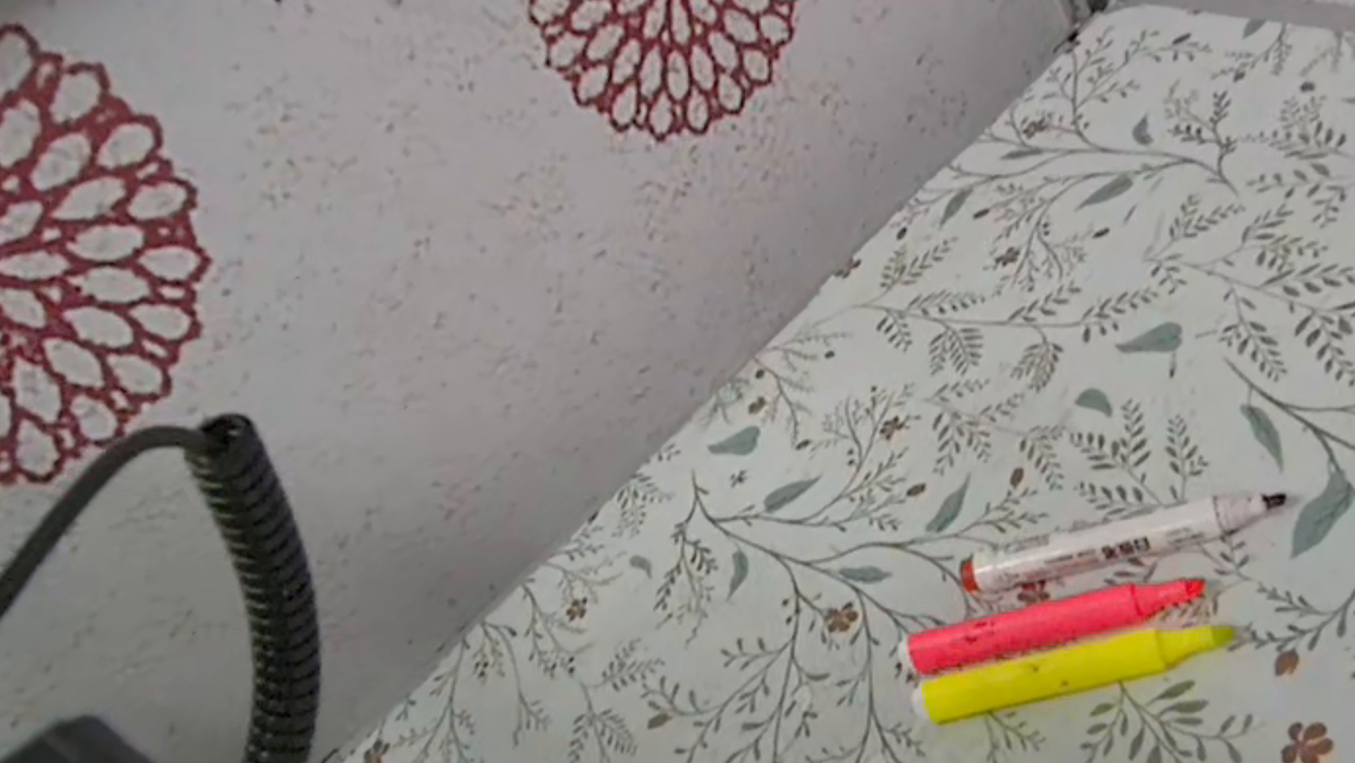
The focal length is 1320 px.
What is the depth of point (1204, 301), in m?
0.600
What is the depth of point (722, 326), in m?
0.819
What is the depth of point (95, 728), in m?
0.113
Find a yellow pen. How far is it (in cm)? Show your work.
Location: (1077, 669)
Edges: (922, 704), (1229, 632)
Size in the image = √((1229 − 922)² + (704 − 632)²) = 315 px
Actual size ≈ 11.7 cm
Depth = focal length × actual size / size in the image = 1320 × 11.7 / 315 = 49.0 cm
